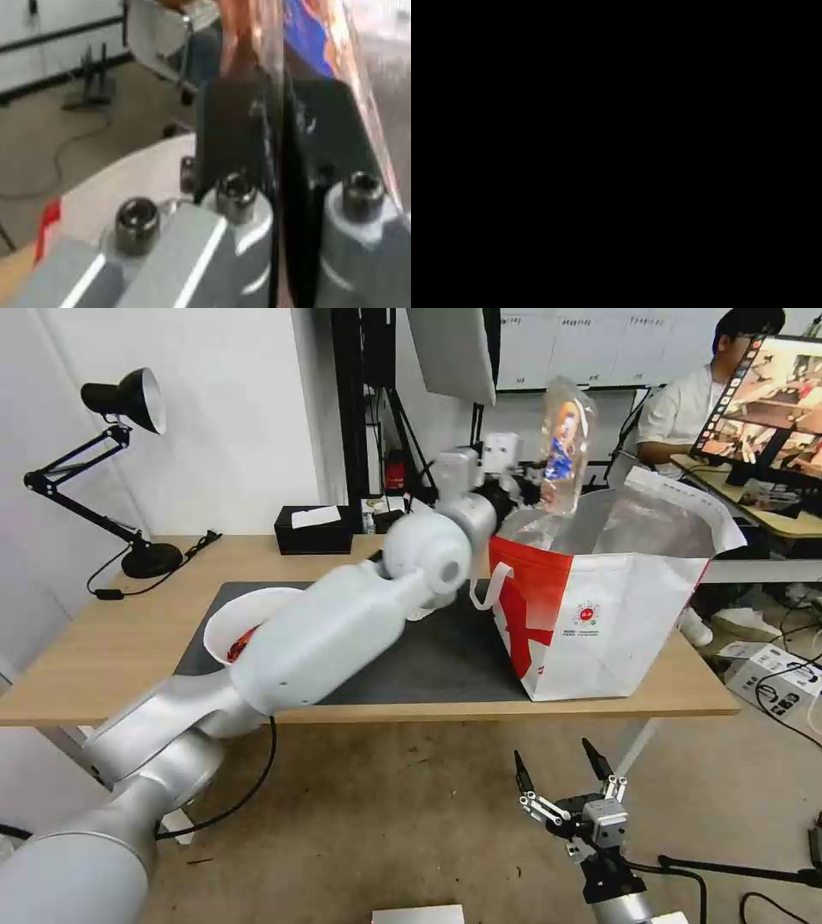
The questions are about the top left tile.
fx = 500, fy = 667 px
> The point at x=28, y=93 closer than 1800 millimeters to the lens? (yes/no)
no
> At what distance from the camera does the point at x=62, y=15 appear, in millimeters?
The camera is 3051 millimeters from the point at x=62, y=15.
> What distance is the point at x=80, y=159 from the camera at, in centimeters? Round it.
It's roughly 262 centimeters from the lens.
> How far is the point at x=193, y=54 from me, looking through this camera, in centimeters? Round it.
194 centimeters or so.
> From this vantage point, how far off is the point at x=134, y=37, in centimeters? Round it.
It's about 209 centimeters away.
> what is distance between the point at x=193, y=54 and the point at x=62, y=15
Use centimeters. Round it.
Around 144 centimeters, point to point.
